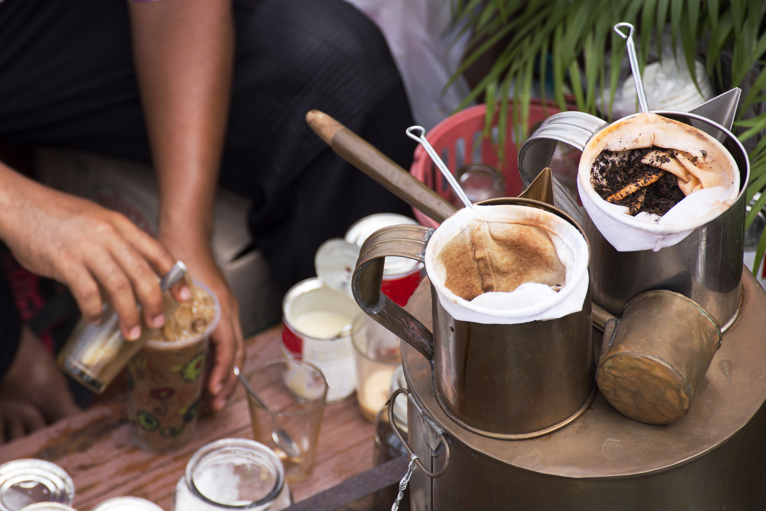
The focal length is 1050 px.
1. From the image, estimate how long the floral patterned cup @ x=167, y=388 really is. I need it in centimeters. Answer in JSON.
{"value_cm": 17.2}
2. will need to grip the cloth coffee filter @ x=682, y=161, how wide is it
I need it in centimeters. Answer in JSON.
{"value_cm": 10.7}
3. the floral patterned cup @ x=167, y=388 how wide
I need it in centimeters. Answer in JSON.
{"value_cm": 7.3}
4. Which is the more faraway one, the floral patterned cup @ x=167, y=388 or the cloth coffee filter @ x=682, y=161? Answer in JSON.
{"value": "floral patterned cup"}
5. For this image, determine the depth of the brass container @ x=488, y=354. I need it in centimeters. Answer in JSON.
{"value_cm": 68.4}
